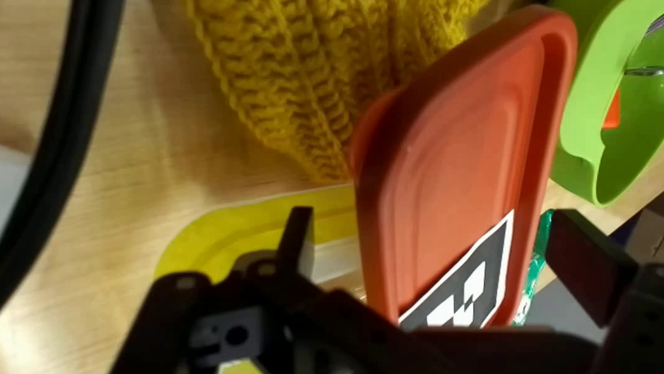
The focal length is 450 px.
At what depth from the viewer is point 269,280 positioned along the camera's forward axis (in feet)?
0.368

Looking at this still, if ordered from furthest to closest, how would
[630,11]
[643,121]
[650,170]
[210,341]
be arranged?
1. [650,170]
2. [643,121]
3. [630,11]
4. [210,341]

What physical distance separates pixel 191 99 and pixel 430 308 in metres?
0.146

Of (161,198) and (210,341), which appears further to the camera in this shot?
(161,198)

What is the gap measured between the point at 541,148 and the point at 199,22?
157 mm

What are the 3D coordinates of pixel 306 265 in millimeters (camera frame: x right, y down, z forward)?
(-8, 23, 135)

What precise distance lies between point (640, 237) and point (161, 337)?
2.444 metres

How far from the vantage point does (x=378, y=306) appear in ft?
0.569

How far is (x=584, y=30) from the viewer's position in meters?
0.230

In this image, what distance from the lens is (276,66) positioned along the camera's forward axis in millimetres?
149

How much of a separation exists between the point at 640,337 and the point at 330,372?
0.062m

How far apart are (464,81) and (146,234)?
0.136m

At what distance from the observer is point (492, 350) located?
0.090 m

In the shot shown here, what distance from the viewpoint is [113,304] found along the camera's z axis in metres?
0.193

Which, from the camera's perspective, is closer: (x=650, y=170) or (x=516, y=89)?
(x=516, y=89)

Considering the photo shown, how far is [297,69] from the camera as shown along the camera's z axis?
0.151m

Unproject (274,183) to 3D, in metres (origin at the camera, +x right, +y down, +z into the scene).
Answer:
(-0.028, -0.002, 0.220)

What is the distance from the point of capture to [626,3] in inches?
8.04

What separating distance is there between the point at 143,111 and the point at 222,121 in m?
0.032

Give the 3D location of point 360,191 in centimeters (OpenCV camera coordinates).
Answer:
(0.9, 0.1, 13.7)

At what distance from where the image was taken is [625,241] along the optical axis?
6.935 feet

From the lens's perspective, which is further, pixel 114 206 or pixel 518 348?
pixel 114 206

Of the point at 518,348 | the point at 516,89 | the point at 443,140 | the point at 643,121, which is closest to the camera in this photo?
the point at 518,348
